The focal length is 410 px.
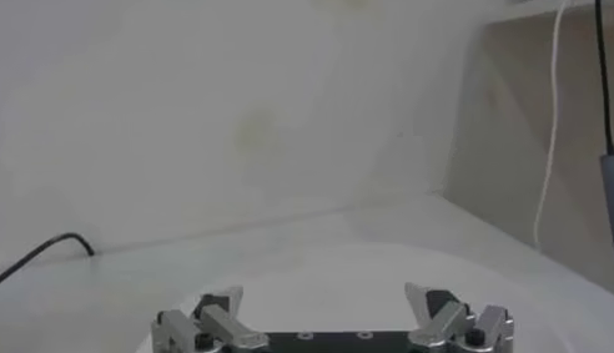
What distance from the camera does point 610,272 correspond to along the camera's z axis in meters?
0.768

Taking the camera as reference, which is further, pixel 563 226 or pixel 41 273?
pixel 563 226

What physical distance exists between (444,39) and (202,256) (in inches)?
18.69

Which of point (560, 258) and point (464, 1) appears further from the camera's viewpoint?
point (560, 258)

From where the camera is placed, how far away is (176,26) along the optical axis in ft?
1.816

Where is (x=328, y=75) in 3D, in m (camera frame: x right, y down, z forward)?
(0.031, -0.146, 0.606)

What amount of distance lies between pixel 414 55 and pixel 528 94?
21.0 centimetres

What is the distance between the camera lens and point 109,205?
58.2 cm

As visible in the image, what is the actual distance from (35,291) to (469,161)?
65.5cm

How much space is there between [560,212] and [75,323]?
77.9cm

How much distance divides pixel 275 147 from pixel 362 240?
190 mm

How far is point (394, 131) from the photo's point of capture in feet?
2.116

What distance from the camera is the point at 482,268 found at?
1.215 ft

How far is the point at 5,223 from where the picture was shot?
56.1cm

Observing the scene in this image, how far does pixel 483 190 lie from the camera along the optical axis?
2.300ft

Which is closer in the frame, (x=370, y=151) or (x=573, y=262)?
(x=370, y=151)

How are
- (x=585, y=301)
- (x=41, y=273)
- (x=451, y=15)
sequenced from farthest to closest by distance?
(x=451, y=15) → (x=41, y=273) → (x=585, y=301)

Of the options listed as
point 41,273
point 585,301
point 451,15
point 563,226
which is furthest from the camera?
point 563,226

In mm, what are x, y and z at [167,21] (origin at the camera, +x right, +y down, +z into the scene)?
(-183, -203, 551)

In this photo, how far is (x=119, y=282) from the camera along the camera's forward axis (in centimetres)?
49.1

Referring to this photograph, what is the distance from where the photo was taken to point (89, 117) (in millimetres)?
556

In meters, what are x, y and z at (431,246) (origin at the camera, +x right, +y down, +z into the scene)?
(0.150, 0.085, 0.493)

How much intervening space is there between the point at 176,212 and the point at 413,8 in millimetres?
458
